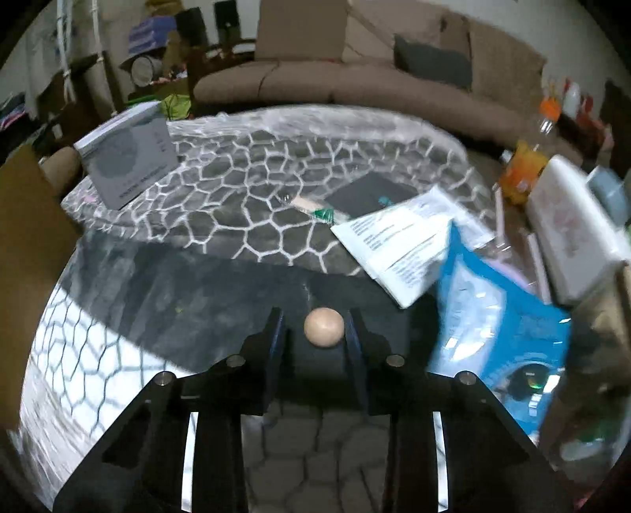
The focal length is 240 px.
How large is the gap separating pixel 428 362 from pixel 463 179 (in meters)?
0.227

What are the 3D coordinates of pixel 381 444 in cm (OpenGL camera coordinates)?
(3.8, -10.7, -10.3)

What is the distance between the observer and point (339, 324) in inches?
5.38

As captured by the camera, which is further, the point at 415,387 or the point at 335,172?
the point at 335,172

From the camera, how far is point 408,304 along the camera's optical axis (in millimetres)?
149

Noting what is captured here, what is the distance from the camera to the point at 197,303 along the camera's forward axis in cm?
15.9

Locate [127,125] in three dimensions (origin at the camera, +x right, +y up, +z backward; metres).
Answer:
(-0.212, 0.147, -0.187)

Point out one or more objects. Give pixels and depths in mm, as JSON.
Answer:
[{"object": "grey-white carton", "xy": [130, 166], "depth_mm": 218}, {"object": "blue packet", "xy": [501, 316], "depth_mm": 115}, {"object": "small beige wooden ball", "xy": [323, 326], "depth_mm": 134}, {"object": "black card", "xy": [371, 193], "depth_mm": 233}]

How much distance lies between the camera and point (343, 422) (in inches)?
4.46

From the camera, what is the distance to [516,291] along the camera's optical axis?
120mm

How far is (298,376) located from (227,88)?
1.022m

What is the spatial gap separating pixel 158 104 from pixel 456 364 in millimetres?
370

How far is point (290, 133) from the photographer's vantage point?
308mm

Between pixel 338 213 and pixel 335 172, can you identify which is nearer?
pixel 338 213

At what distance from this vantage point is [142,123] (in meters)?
0.203

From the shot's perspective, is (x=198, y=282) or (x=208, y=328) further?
(x=198, y=282)

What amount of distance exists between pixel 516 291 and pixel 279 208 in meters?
0.206

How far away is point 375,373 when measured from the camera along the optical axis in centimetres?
7.4
